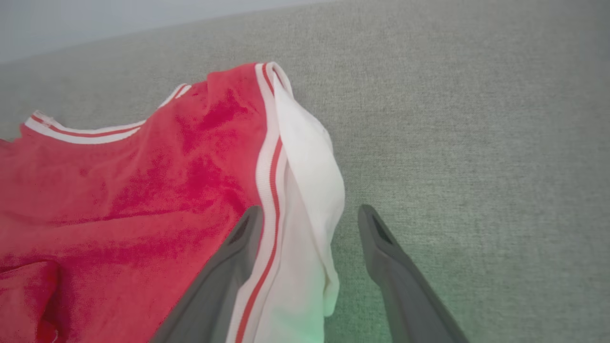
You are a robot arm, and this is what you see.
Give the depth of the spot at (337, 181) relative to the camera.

11.5 cm.

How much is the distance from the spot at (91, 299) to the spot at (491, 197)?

23.3 cm.

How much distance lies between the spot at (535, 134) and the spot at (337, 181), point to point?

12.9 cm.

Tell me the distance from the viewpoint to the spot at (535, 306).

10.8 cm.

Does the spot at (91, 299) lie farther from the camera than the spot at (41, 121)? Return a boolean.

False

